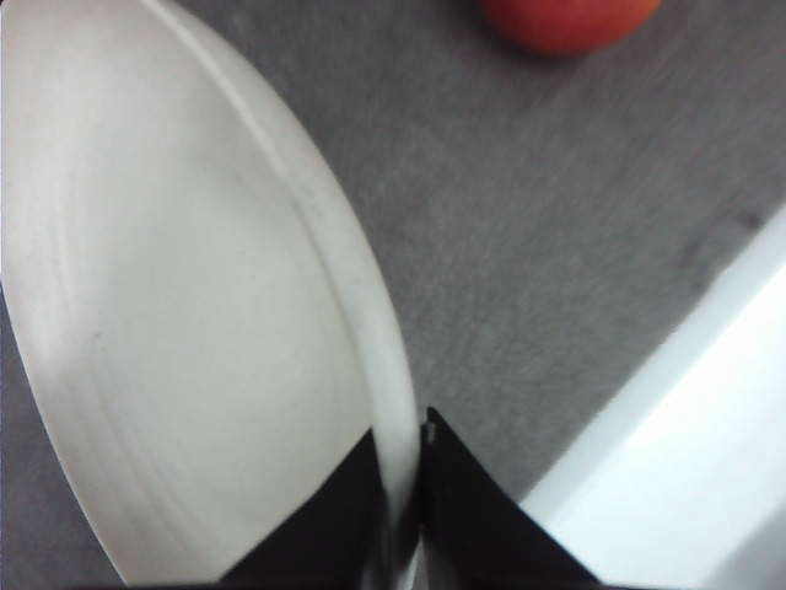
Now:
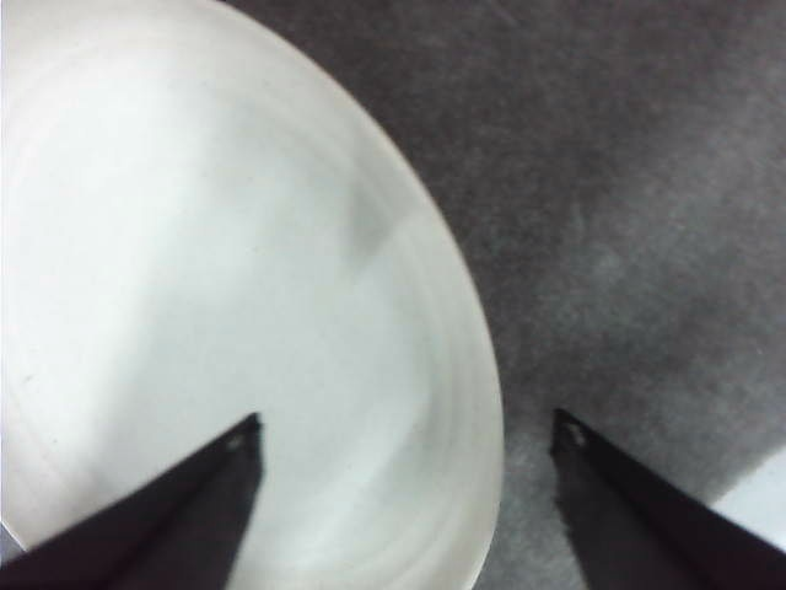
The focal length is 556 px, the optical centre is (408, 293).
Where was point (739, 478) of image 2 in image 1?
[638, 367]
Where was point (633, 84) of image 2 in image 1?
[592, 176]
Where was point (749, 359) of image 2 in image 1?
[641, 304]
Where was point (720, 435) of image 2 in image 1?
[628, 344]
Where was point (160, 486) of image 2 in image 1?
on the gripper
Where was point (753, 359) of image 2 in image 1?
[642, 304]
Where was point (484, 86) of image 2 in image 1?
[525, 169]
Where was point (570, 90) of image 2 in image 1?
[564, 175]
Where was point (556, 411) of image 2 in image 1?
on the gripper
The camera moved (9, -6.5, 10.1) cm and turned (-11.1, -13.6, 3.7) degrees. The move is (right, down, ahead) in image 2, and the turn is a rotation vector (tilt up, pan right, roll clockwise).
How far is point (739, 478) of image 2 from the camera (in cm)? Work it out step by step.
Match in image 1: (638, 367)
Lens distortion: small
With the camera's turn undone = (638, 367) rotated by (11.1, 13.6, -3.7) degrees = (813, 239)
Shift in y = 239 − 478 = -239 px
Pixels from centre = 239 − 293 = -54 px
Depth = (focal length × move down − pixels from centre × move ahead) ÷ shift = (556 × (-6.5) − (-54) × 10.1) ÷ (-239) = (-3614 − (-545.4)) ÷ (-239) = -3068.6 ÷ (-239) = 12.8 cm
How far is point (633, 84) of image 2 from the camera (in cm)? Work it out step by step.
Match in image 1: (592, 176)
Lens distortion: small
With the camera's turn undone = (592, 176) rotated by (11.1, 13.6, -3.7) degrees = (761, 15)
Shift in x = 761 − 633 = 128 px
Pixels from centre = 761 − 408 = 353 px
Depth = (focal length × move right − pixels from centre × move ahead) ÷ shift = (556 × 9 − 353 × 10.1) ÷ 128 = (5004 − 3565.3) ÷ 128 = 1438.7 ÷ 128 = 11.2 cm
